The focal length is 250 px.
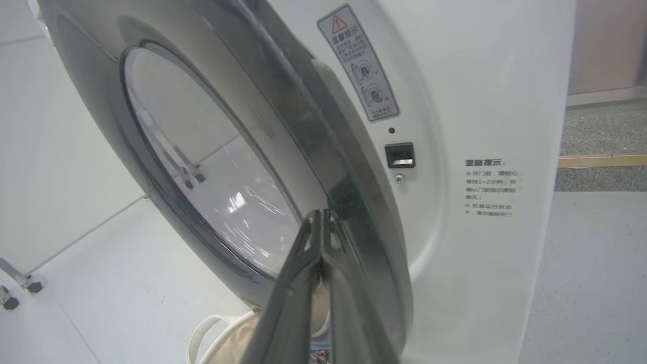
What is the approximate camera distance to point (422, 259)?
242 mm

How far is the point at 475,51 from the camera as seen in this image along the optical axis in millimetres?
130

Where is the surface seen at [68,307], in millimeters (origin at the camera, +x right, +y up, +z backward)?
(-1165, -587, -1084)

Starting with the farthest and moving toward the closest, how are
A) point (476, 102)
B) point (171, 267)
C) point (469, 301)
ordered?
point (171, 267), point (469, 301), point (476, 102)

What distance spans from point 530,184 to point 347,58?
0.488 ft

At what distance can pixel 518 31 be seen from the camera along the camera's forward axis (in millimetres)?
117

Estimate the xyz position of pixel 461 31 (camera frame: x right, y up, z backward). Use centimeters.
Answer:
(7.5, 7.9, -12.8)

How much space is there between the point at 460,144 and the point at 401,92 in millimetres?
52

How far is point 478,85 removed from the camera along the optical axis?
138 mm

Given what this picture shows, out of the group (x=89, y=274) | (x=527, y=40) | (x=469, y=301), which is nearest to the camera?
(x=527, y=40)

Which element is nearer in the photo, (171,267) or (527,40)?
(527,40)

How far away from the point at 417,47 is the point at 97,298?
153.4cm

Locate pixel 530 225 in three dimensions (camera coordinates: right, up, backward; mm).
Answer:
(146, -31, -168)

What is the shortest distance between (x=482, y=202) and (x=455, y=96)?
8.1 centimetres

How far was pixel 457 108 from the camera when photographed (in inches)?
5.92

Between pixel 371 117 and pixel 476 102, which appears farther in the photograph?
pixel 371 117

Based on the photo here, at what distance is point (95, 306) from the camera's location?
1.029 metres

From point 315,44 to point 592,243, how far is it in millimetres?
802

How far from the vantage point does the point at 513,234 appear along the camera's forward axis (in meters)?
0.177

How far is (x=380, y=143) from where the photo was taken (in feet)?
0.676

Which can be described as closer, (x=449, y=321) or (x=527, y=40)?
(x=527, y=40)

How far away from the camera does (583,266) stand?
1.737ft

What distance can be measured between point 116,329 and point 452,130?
4.032 feet
